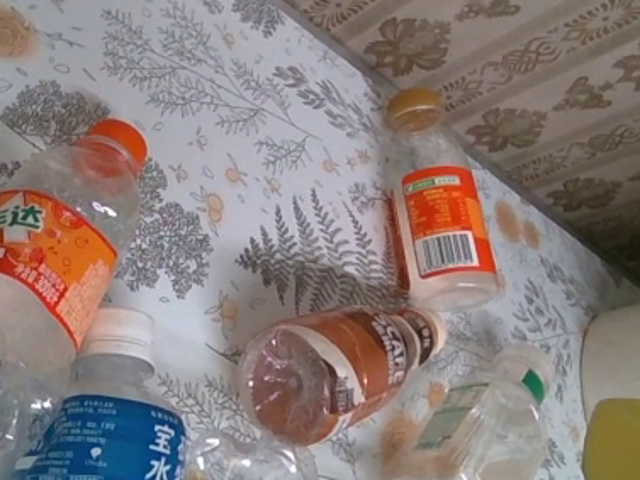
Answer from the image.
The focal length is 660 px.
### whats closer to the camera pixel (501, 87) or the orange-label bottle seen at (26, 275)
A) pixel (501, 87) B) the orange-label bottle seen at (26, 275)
B

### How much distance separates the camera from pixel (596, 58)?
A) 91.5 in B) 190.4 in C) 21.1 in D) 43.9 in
C

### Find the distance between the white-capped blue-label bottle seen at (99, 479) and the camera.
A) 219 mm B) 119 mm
A

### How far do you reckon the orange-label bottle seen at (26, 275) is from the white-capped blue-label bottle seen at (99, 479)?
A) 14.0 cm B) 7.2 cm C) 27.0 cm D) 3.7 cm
B

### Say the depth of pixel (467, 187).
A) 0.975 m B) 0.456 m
B

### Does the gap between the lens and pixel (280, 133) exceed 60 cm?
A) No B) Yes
A

